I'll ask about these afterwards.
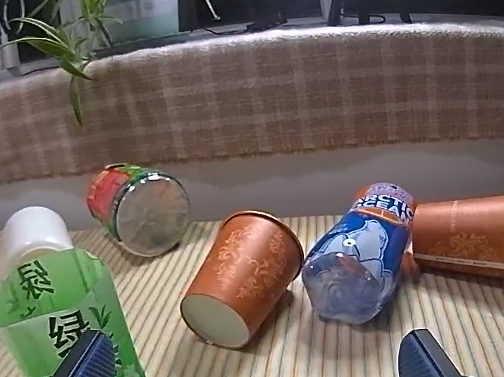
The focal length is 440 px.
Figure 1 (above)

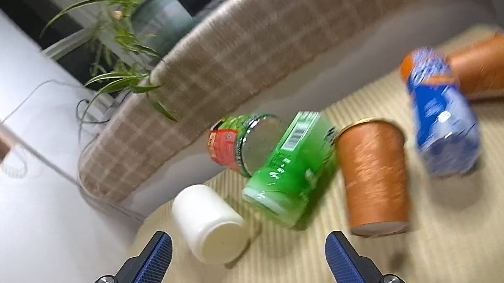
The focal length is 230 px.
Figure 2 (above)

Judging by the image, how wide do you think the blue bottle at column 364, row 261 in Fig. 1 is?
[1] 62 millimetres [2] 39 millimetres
1
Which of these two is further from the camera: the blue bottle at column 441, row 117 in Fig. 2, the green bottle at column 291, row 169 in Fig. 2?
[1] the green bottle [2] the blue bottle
1
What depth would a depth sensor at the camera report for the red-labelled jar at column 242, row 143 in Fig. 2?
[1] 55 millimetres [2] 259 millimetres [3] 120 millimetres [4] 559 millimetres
2
